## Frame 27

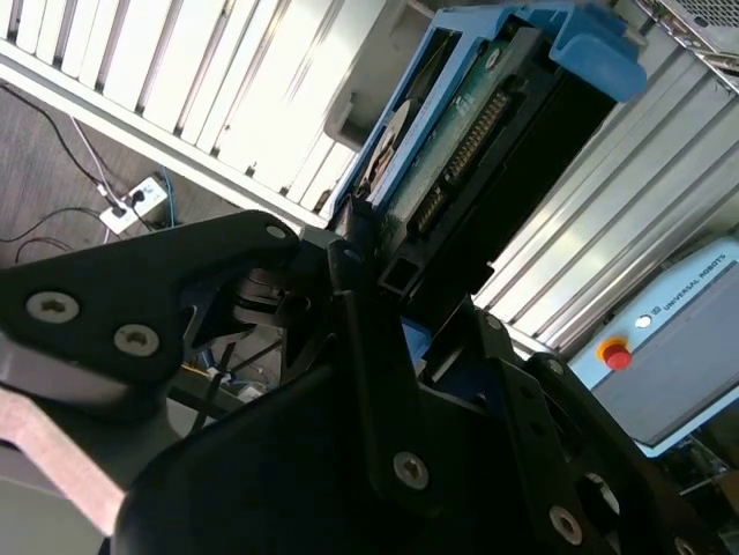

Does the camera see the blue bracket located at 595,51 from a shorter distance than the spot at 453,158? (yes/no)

Yes

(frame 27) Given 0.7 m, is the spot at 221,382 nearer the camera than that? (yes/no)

No

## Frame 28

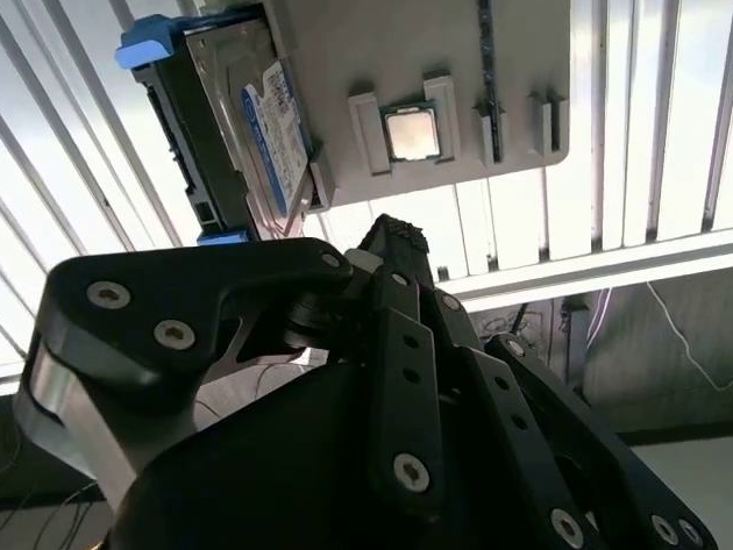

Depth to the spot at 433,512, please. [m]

0.061 m

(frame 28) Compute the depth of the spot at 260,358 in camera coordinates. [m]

0.106 m

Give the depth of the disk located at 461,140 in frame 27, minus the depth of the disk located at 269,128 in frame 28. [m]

-0.106 m

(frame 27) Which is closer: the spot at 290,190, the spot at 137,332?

The spot at 137,332

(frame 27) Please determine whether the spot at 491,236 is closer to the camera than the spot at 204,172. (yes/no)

Yes

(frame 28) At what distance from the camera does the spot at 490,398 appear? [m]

0.087 m

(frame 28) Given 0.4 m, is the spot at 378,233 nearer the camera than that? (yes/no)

Yes

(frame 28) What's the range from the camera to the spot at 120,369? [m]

0.067 m

